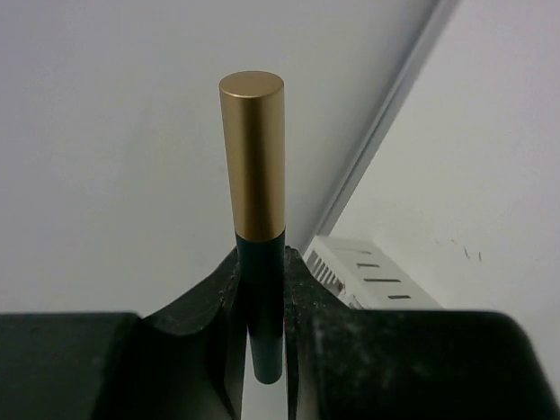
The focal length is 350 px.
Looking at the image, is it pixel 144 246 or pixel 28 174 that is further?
pixel 144 246

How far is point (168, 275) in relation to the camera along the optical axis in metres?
0.63

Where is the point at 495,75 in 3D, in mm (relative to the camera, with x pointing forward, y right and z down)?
(439, 274, -171)

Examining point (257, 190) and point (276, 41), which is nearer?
point (257, 190)

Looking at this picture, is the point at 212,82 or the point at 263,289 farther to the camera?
the point at 212,82

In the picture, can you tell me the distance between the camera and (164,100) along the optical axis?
466 mm

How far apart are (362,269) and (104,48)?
0.41 m

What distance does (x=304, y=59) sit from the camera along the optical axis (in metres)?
0.52

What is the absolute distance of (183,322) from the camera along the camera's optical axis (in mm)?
72

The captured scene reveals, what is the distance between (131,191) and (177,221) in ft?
0.30

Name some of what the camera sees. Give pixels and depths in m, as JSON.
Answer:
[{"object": "white slatted box", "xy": [371, 277], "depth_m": 0.447}, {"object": "gold cap", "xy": [252, 156], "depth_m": 0.081}]

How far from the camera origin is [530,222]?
0.39 metres

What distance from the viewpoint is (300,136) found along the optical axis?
59.0 cm

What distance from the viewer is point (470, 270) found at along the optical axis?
441 millimetres

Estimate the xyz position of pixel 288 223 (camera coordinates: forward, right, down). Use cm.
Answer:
(68.5, 1.6, 2.6)

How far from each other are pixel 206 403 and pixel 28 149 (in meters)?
0.47

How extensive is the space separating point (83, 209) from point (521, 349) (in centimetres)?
55.4

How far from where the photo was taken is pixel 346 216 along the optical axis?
619mm
